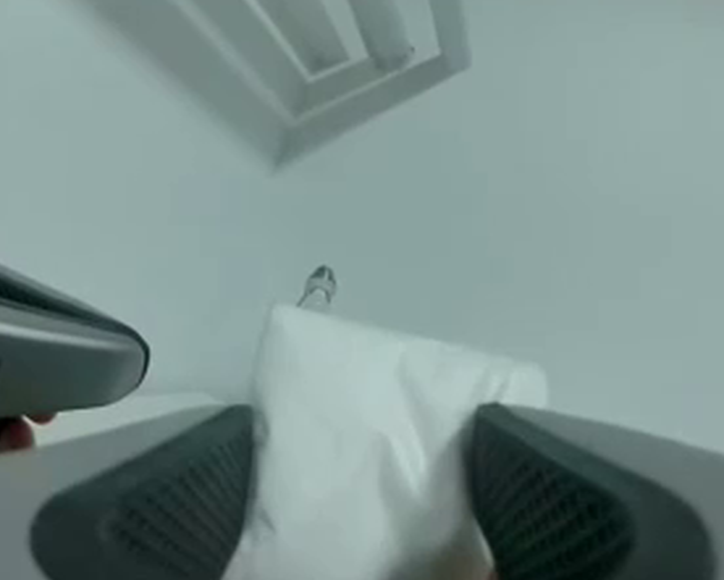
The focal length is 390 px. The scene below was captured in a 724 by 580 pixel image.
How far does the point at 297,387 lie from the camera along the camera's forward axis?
0.120 m

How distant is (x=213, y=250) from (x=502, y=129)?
85.0 cm

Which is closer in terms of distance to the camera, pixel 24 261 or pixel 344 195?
pixel 24 261

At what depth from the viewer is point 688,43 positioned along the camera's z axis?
0.836 meters

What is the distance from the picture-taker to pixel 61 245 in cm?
64.8

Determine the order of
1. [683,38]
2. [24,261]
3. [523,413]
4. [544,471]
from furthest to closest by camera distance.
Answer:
[683,38]
[24,261]
[523,413]
[544,471]

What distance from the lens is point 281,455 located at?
0.380ft

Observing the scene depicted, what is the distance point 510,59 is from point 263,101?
2.469ft

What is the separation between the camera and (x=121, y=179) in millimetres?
729

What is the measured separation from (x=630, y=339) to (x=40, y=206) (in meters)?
1.244

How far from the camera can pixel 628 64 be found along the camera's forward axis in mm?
890

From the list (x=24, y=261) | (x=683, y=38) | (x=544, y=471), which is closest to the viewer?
(x=544, y=471)

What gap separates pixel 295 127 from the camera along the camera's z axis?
1182 millimetres

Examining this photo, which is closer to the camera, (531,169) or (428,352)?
(428,352)

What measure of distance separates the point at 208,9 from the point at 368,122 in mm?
551

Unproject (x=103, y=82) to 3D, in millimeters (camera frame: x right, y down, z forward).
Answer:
(-517, -391, 625)

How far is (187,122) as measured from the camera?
839 mm

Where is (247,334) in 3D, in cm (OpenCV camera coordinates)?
(-31.9, 13.1, 110.5)

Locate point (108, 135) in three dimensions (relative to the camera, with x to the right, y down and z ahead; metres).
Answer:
(-0.515, -0.295, 0.673)

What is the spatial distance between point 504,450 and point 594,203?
0.977m

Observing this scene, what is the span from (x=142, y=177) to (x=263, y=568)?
0.863m

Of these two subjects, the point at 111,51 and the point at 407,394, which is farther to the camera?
the point at 111,51

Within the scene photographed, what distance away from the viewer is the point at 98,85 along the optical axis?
618 mm
